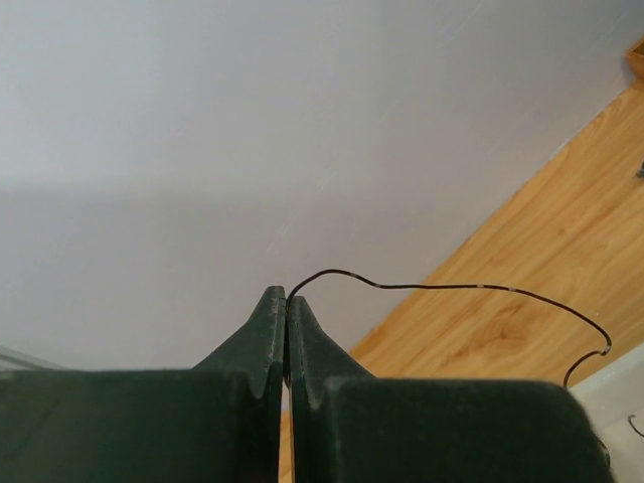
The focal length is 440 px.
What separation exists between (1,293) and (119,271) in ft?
0.474

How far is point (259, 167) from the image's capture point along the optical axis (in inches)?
19.94

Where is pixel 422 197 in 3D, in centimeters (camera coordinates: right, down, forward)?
(13.1, -5.8, 58.8)

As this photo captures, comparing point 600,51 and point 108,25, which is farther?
point 600,51

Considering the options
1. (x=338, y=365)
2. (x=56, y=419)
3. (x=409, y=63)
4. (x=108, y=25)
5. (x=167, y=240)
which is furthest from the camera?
(x=167, y=240)

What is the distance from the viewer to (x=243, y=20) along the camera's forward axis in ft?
1.380

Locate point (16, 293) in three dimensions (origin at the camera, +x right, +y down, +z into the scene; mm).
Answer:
(-380, 64, 509)

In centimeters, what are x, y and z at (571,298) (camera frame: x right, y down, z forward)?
(27.5, 6.3, 49.9)

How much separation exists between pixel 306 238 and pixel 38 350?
0.396m

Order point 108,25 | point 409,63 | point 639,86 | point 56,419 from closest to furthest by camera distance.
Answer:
point 56,419
point 108,25
point 409,63
point 639,86

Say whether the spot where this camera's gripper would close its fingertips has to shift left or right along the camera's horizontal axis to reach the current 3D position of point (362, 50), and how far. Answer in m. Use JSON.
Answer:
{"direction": "right", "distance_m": 0.054}

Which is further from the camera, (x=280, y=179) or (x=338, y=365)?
(x=280, y=179)

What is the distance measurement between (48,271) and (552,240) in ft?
2.024

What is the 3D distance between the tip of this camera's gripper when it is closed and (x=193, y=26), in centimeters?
36.6

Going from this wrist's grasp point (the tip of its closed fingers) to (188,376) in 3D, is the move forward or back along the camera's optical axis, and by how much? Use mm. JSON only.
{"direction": "back", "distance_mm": 115}

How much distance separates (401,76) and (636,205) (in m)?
0.292

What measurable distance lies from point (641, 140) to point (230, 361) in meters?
0.604

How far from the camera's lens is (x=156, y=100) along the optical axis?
438 mm

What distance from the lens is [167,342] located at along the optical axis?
0.609 m

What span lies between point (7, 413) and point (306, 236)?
0.544m

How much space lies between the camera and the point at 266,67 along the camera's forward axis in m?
0.450

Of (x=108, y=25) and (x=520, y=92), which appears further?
(x=520, y=92)

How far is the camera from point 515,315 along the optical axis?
0.536 metres

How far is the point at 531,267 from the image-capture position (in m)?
0.551

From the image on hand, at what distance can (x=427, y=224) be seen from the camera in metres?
0.614

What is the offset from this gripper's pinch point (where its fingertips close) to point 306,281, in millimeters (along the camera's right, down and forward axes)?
(-11, 36, 465)

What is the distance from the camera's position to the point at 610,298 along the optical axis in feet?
1.541
